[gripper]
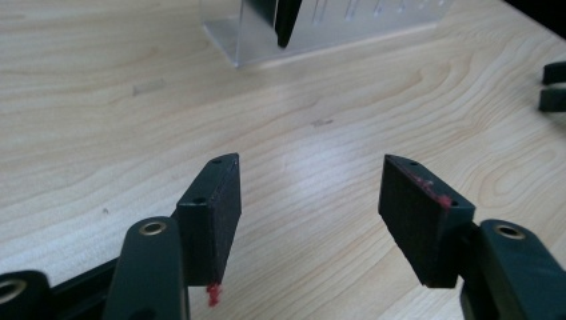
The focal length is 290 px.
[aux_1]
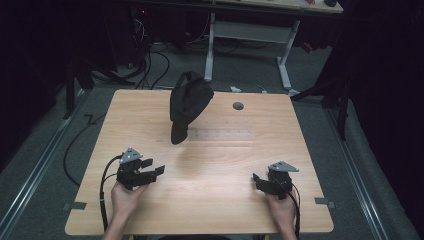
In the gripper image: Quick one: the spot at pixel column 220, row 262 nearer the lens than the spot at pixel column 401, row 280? yes
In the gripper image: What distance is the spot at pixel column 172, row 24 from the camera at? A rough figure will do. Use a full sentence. The spot at pixel column 172, row 24 is at a depth of 25 centimetres.
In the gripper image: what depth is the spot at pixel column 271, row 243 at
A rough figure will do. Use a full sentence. Measured from the camera, the spot at pixel column 271, row 243 is 16 centimetres away.
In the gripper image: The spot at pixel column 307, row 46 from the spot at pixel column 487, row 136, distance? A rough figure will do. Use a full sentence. The spot at pixel column 487, row 136 lies at a distance from the spot at pixel column 307, row 46 of about 18 centimetres.
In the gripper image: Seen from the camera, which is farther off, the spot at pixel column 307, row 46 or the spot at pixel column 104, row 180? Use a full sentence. Out of the spot at pixel column 307, row 46 and the spot at pixel column 104, row 180, the one further from the camera is the spot at pixel column 307, row 46.
